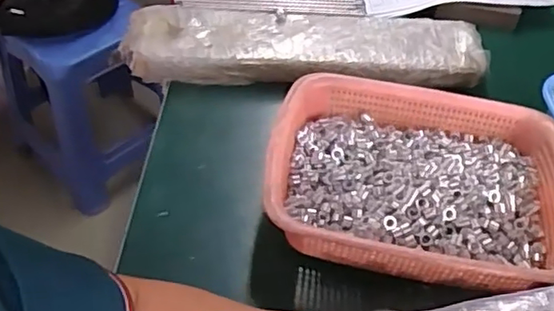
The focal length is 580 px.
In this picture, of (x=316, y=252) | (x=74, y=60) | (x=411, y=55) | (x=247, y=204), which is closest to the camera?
(x=316, y=252)

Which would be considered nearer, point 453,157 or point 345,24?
point 453,157

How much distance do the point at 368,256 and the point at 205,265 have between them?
15.4cm

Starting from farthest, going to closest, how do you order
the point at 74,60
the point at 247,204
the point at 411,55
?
the point at 74,60, the point at 411,55, the point at 247,204

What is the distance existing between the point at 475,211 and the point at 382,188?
0.090 metres

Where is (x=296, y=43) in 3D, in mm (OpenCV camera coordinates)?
(25, -139, 717)

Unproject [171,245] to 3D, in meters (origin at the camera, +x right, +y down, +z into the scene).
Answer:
(-0.101, 0.086, 0.557)

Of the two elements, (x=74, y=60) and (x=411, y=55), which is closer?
(x=411, y=55)

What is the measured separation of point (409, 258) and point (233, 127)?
259 mm

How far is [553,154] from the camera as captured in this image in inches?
22.73

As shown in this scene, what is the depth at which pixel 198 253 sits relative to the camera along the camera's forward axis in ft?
1.818

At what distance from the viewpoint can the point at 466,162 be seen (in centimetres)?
57.4

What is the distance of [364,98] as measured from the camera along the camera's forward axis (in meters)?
0.627

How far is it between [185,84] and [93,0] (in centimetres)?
64.5

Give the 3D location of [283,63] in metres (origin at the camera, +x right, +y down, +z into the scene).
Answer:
(0.008, -0.112, 0.703)

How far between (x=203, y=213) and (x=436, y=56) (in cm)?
35.3

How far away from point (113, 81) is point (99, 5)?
0.415m

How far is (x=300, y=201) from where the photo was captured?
1.851 feet

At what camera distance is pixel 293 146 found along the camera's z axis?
598 mm

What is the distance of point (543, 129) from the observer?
1.945 feet

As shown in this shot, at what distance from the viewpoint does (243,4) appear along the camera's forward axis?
0.760 meters

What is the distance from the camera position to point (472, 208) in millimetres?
547
